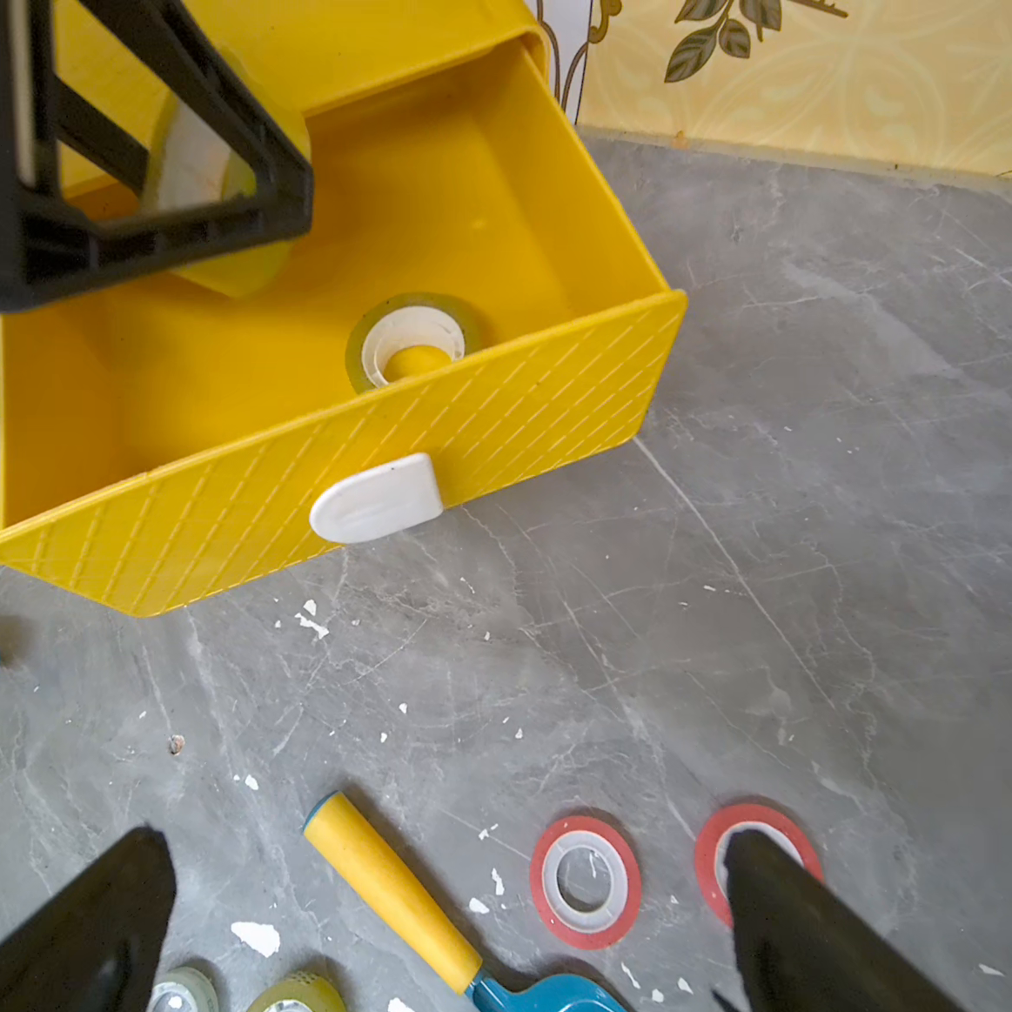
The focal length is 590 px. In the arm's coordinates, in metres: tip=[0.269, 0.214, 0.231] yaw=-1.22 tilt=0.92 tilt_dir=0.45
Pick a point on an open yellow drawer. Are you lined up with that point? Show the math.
Open yellow drawer: at (214, 515)
Going straight down, the gripper lands at: (492, 842)
Offset right in the image ~ -0.064 m
Offset up in the image ~ 0.073 m
Image right, in the arm's axes = (cos(yaw), sin(yaw)) = (cos(-1.22), sin(-1.22)) = (0.344, -0.939)
Image up, in the arm's axes = (-sin(yaw), cos(yaw)) = (0.939, 0.344)
Move = offset right * image right + offset up * image up = -0.064 * (0.344, -0.939) + 0.073 * (0.939, 0.344) = (0.047, 0.085) m
Goal = tip + move = (0.269, 0.214) + (0.047, 0.085) = (0.316, 0.299) m
Length of the move = sqrt(0.047**2 + 0.085**2) = 0.097 m
Lined up (within 0.02 m)? 0.097 >= 0.02, so no
